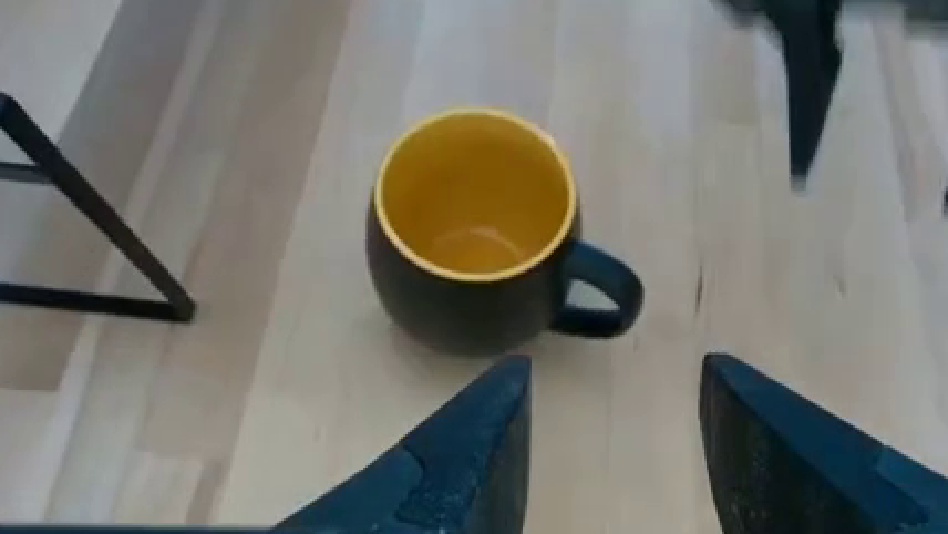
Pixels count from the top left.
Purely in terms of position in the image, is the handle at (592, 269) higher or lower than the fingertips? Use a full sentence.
In the image, the handle at (592, 269) appears higher than the fingertips.

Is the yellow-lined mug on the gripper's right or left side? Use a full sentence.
The yellow-lined mug is positioned to the gripper's left.

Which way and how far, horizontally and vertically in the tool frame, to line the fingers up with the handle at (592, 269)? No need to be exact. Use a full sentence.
The in-plane displacement from the gripper axis to the handle at (592, 269) amounts to 1 centimetre to the right and 6 centimetres down.

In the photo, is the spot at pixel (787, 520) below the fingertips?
Yes.

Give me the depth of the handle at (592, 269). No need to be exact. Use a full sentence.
The distance between the lens and the handle at (592, 269) is 32 centimetres.

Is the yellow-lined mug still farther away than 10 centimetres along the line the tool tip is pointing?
Yes.

